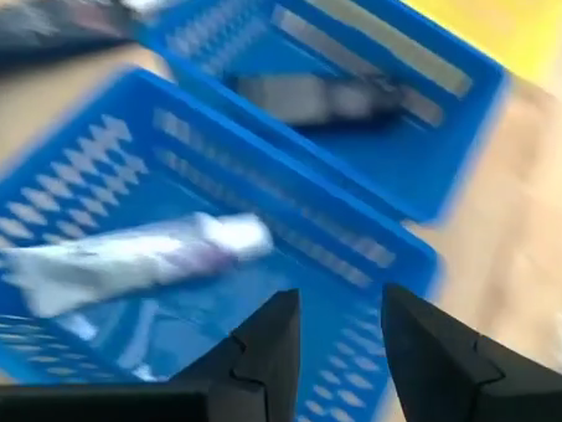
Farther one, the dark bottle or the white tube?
The dark bottle.

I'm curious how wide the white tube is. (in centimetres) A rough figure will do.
~3 cm.

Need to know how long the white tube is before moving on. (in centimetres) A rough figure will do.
~11 cm.

